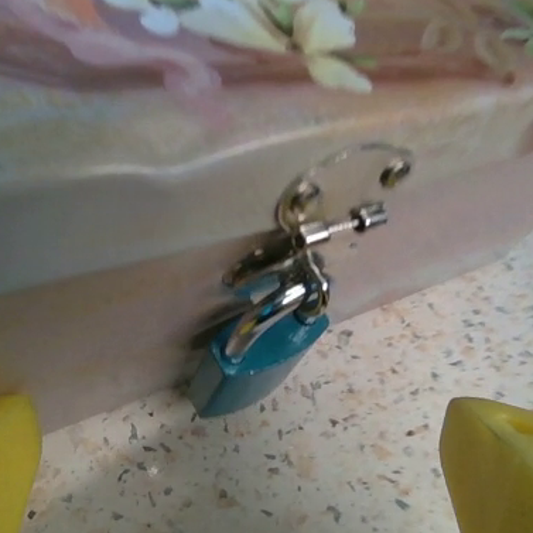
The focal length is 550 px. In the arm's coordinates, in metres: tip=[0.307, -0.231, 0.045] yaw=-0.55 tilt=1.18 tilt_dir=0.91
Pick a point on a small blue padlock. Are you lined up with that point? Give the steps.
Small blue padlock: at (259, 359)
Where the gripper would land if lowered straight down: (196, 479)
Error right in the picture ≈ 0.002 m
Error up in the picture ≈ 0.010 m
Picture right, in the arm's axes = (cos(yaw), sin(yaw)) = (cos(-0.55), sin(-0.55)) = (0.853, -0.523)
Picture up, in the arm's axes = (-sin(yaw), cos(yaw)) = (0.523, 0.853)
Move = error right * picture right + error up * picture up = 0.002 * (0.853, -0.523) + 0.010 * (0.523, 0.853) = (0.007, 0.007) m
Target = tip + move = (0.307, -0.231) + (0.007, 0.007) = (0.314, -0.224) m
Distance to move = sqrt(0.007^2 + 0.007^2) = 0.010 m
Lined up (within 0.02 m)? 0.010 < 0.02, so yes
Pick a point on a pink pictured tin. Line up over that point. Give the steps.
Pink pictured tin: at (61, 211)
Where the gripper would land if lowered straight down: (196, 479)
Error right in the picture ≈ -0.030 m
Error up in the picture ≈ 0.001 m
Picture right, in the arm's axes = (cos(yaw), sin(yaw)) = (cos(-0.55), sin(-0.55)) = (0.853, -0.523)
Picture up, in the arm's axes = (-sin(yaw), cos(yaw)) = (0.523, 0.853)
Move = error right * picture right + error up * picture up = -0.030 * (0.853, -0.523) + 0.001 * (0.523, 0.853) = (-0.025, 0.017) m
Target = tip + move = (0.307, -0.231) + (-0.025, 0.017) = (0.282, -0.214) m
Distance to move = sqrt((-0.025)^2 + 0.017^2) = 0.030 m
Lined up before moving (within 0.02 m)? 0.030 >= 0.02, so no
